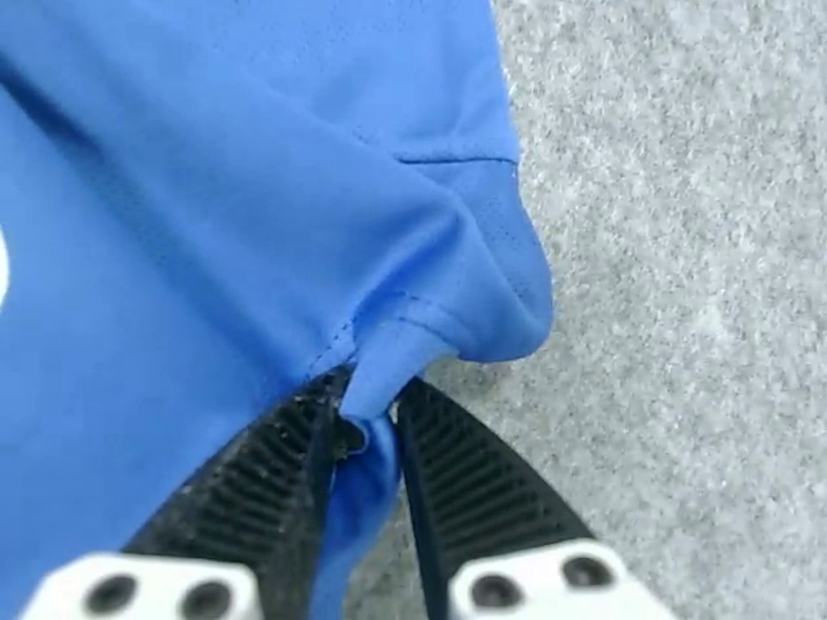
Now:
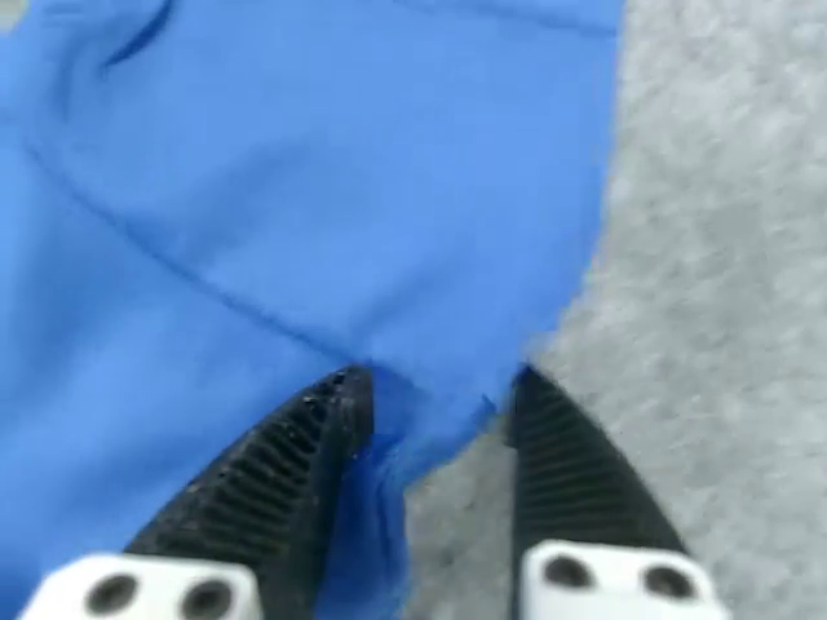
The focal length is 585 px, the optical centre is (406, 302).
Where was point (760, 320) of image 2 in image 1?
[556, 391]
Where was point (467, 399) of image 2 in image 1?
hidden
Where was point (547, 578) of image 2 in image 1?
on the gripper
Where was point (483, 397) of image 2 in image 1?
hidden
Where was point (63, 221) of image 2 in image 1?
out of view
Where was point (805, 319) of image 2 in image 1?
[597, 390]
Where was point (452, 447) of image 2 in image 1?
hidden
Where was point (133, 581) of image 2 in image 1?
on the gripper
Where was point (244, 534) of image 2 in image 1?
on the gripper
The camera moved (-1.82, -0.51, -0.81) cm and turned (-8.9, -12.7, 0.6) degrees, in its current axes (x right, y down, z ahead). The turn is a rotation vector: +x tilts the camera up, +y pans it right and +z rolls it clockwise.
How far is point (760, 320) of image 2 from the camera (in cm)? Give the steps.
In image 1: (556, 391)
Lens distortion: small
Corrected for the turn = (556, 391) rotated by (8.9, 12.7, -0.6) degrees = (703, 300)
Disparity in x = 703 - 760 = -57 px
Pixels from centre = 703 - 406 = 297 px
Depth = (focal length · move right - pixels from centre · move ahead) / disparity = (585 · (-1.82) - 297 · (-0.81)) / (-57) = (-1064.7 - (-240.57)) / (-57) = -824.13 / (-57) = 14.5 cm
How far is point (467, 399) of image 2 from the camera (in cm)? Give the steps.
In image 1: hidden, so can't triangulate
Depth by eye ≈ 13.0 cm
